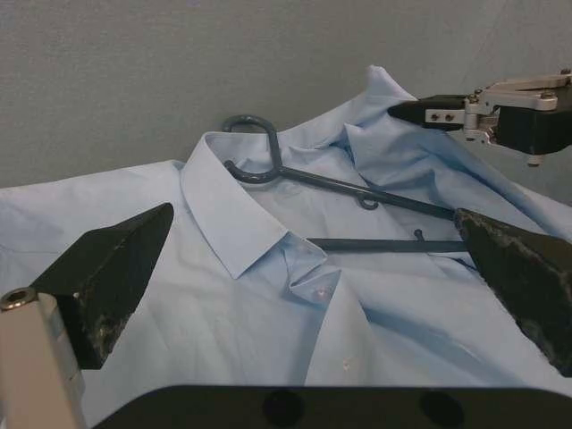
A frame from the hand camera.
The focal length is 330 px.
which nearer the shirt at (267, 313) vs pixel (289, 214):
shirt at (267, 313)
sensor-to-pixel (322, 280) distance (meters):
0.21
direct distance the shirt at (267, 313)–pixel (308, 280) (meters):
0.03
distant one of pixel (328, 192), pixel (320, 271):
pixel (328, 192)
